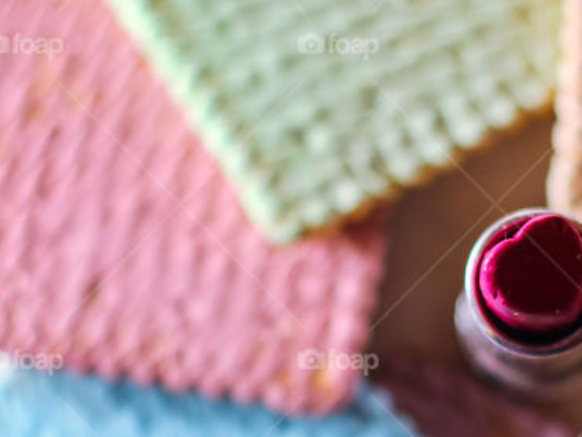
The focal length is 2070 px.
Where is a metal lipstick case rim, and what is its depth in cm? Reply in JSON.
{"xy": [565, 343], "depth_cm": 23.0}
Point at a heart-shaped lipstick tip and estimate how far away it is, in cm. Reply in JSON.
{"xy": [538, 276], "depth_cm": 22.4}
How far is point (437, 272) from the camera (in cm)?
25.8
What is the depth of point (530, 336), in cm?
22.8
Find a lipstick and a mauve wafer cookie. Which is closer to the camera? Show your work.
Lipstick: pixel (535, 300), depth ≈ 22.5 cm
Mauve wafer cookie: pixel (81, 212), depth ≈ 25.6 cm
Compare the depths: 22.5 < 25.6
Closer to the camera: lipstick
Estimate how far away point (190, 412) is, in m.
0.255
